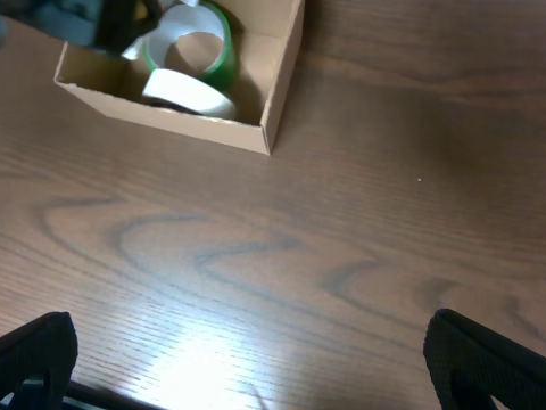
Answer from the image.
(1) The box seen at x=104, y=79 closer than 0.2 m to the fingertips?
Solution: No.
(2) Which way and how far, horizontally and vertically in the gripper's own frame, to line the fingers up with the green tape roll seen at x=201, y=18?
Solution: 0.050 m to the left; 0.087 m up.
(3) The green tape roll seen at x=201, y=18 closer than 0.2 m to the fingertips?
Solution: No.
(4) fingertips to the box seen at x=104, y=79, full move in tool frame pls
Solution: 0.152 m to the left; 0.030 m up; 0.329 m forward.
